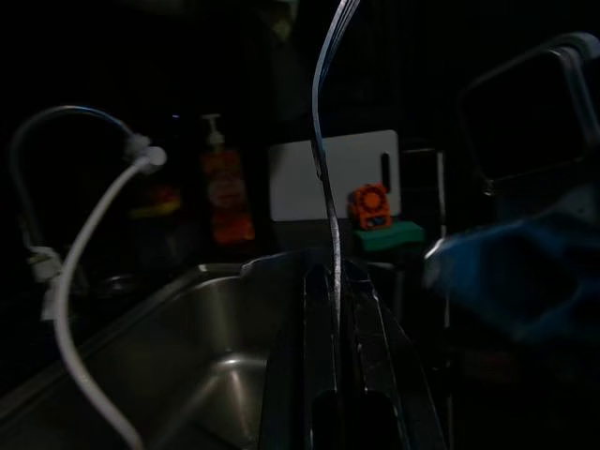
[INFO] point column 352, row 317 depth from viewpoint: 0.082 m.
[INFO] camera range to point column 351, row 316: 0.083 m.
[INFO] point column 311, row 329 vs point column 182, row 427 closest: Point column 311, row 329.
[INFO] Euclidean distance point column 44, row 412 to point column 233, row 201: 0.456 m.
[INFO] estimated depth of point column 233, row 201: 0.765 m.
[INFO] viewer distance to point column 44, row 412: 0.421 m.
